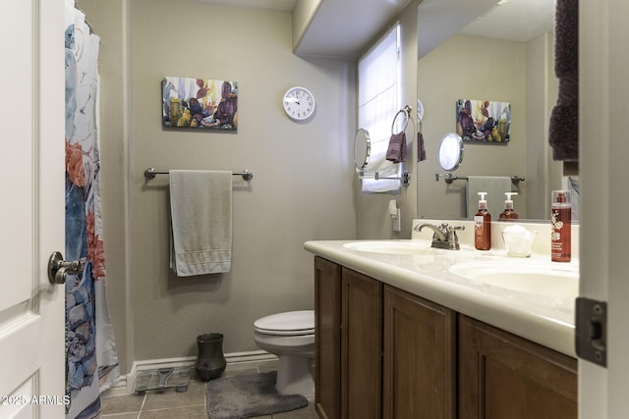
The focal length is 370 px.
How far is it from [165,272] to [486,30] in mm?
2164

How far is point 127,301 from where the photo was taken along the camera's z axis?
2.12m

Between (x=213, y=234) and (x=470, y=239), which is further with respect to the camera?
(x=213, y=234)

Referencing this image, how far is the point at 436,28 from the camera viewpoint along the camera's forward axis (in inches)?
69.1

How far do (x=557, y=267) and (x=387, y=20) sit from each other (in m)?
1.69

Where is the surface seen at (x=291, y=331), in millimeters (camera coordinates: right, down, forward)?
(-124, 655, 2012)

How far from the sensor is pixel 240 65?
2.50 meters

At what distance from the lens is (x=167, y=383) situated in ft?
7.17

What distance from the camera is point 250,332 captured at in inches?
99.1

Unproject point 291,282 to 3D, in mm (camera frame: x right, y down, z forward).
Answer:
(-160, 505, 2600)

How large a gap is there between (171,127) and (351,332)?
175 cm

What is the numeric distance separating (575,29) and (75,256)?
1.57m

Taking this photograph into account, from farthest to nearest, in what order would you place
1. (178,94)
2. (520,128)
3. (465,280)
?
1. (178,94)
2. (520,128)
3. (465,280)

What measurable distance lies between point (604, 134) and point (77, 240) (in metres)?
1.59

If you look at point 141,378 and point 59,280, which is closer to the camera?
point 59,280

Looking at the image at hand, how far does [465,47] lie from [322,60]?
1.27m

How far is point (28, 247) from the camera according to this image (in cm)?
72

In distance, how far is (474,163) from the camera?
1545 mm

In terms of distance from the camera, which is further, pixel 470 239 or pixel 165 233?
pixel 165 233

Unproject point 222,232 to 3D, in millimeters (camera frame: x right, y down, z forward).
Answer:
(-586, 144, 2387)

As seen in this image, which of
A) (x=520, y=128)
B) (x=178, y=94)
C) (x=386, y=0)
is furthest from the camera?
(x=178, y=94)

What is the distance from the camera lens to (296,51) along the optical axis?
2553 millimetres

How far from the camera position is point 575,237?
42.2 inches
